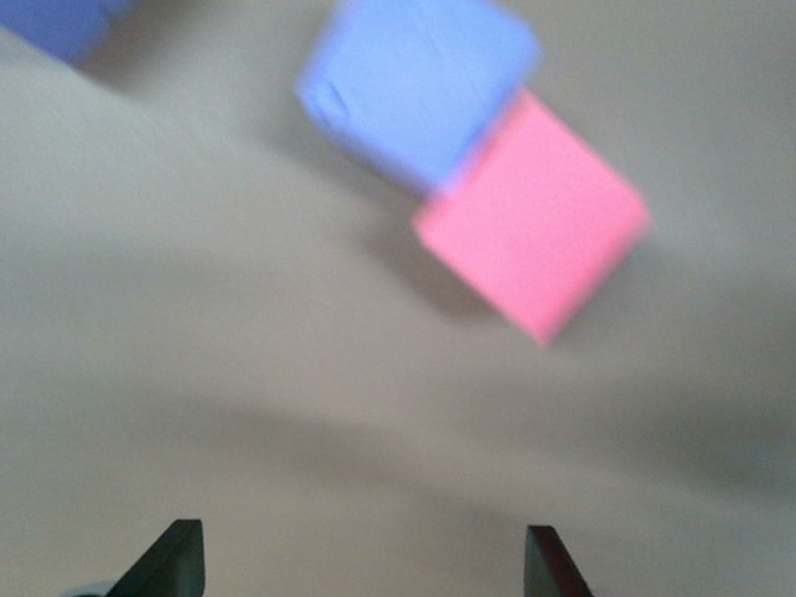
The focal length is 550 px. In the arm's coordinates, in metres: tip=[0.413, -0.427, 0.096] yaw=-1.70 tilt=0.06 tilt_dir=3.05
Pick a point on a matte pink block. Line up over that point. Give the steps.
Matte pink block: at (541, 219)
Where the gripper would land: (378, 441)
Gap right in the picture ≈ 0.063 m
Gap up in the picture ≈ 0.100 m
Picture right, in the arm's axes = (cos(yaw), sin(yaw)) = (cos(-1.70), sin(-1.70)) = (-0.129, -0.992)
Picture up, in the arm's axes = (-sin(yaw), cos(yaw)) = (0.992, -0.129)
Move = gap right × picture right + gap up × picture up = 0.063 × (-0.129, -0.992) + 0.100 × (0.992, -0.129) = (0.091, -0.075) m
New position = tip + move = (0.413, -0.427) + (0.091, -0.075) = (0.504, -0.502) m
Length of the move = √(0.091² + (-0.075)²) = 0.118 m
Lined up before moving (within 0.02 m)? 0.118 ≥ 0.02, so no
